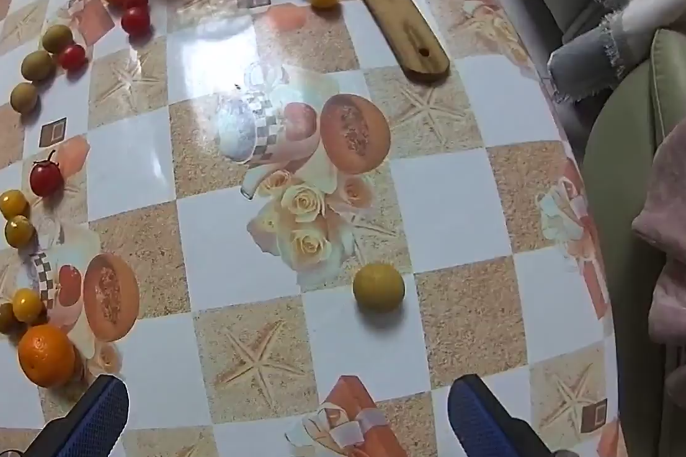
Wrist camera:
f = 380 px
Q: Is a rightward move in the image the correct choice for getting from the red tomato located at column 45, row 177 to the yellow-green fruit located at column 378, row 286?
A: Yes.
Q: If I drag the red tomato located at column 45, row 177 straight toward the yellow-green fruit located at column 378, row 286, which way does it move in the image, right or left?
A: Right.
